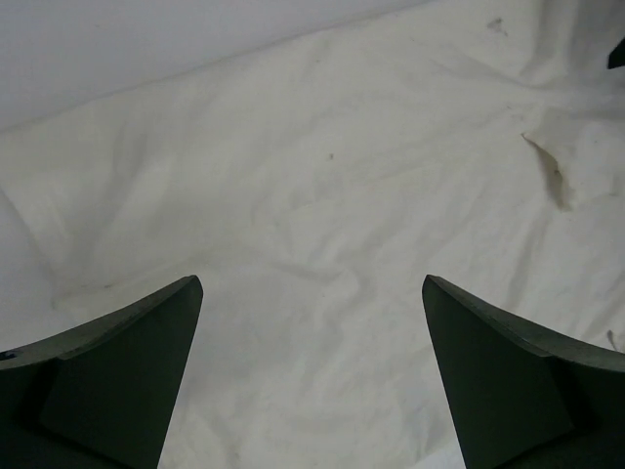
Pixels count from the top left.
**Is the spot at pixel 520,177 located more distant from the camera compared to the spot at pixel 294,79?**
Yes

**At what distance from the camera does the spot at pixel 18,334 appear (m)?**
0.252 m

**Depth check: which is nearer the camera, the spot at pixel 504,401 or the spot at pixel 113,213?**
The spot at pixel 504,401

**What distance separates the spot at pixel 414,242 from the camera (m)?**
0.317 m

